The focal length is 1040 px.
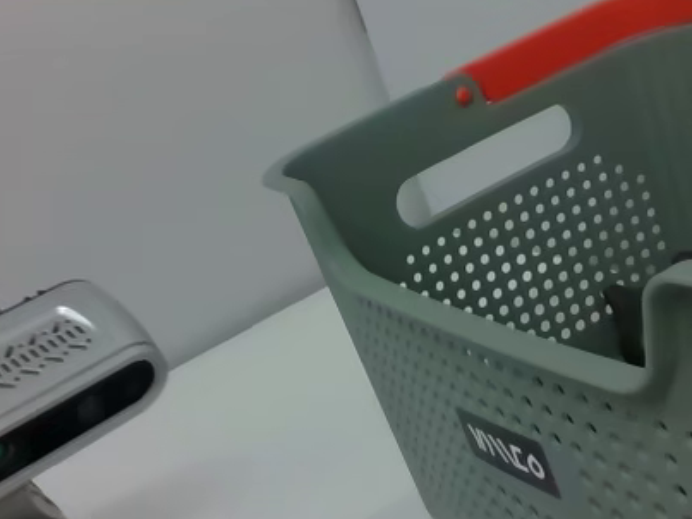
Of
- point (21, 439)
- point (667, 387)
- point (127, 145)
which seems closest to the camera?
point (667, 387)

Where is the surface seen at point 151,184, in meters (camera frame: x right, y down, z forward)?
(-0.158, -0.061, 0.852)

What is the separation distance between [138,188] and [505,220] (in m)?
0.39

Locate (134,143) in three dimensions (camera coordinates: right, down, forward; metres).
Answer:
(-0.169, -0.093, 0.841)

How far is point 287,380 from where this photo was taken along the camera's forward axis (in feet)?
2.51

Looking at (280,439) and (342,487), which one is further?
(280,439)

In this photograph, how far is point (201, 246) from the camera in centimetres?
88.0

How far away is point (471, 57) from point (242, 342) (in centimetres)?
29.9

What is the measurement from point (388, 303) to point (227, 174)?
0.52 m

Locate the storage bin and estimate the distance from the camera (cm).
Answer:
(672, 447), 27.1 cm

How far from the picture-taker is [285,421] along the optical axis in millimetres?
703

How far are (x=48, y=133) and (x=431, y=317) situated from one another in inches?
21.38

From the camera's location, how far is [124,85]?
82.8 cm

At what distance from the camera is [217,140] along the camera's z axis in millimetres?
867

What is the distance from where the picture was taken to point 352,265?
0.42m

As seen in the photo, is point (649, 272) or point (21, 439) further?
point (649, 272)

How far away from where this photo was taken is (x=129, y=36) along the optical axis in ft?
2.70

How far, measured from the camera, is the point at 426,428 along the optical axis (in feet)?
1.43
